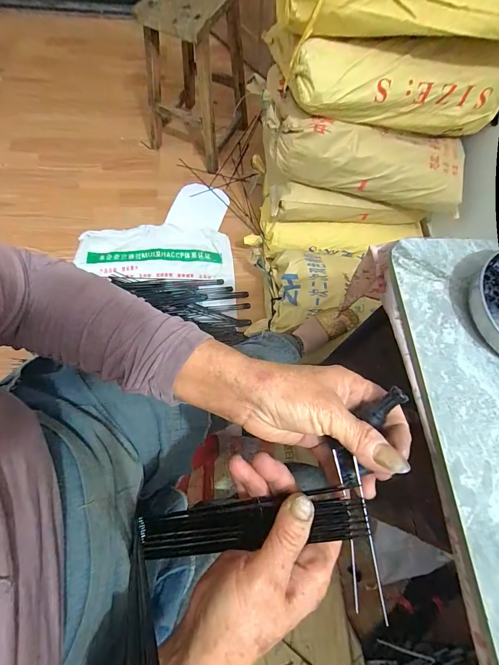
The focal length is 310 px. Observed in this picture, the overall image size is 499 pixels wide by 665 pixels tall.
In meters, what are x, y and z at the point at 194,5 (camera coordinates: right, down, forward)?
(-0.193, -1.148, 1.086)

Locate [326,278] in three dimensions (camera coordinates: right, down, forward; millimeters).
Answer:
(243, -171, 971)

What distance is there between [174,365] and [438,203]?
1.14 metres

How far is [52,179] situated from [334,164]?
1291 millimetres

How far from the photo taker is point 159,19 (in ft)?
3.54

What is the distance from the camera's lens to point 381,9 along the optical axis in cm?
67.9

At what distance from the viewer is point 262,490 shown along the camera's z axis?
0.784 feet

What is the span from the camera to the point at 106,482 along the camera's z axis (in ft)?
1.00

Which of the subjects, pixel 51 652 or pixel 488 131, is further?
pixel 488 131

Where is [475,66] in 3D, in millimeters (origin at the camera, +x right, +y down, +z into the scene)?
(579, -683, 793)

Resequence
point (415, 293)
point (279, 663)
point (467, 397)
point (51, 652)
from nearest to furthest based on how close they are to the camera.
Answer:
point (51, 652)
point (467, 397)
point (415, 293)
point (279, 663)

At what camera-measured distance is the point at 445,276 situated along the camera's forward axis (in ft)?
1.16

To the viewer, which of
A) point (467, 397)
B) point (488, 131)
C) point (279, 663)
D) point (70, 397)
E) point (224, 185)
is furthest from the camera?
point (224, 185)

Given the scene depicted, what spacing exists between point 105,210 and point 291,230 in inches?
34.41

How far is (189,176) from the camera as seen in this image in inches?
59.14

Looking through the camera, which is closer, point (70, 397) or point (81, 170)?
point (70, 397)

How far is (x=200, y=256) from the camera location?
127.0cm

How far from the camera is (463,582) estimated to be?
25.6cm

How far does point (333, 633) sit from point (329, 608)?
54 mm

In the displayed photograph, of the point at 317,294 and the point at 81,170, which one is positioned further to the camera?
the point at 81,170

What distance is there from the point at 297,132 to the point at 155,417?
87.1cm

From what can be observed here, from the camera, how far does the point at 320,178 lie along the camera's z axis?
984 millimetres

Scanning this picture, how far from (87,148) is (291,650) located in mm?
2164
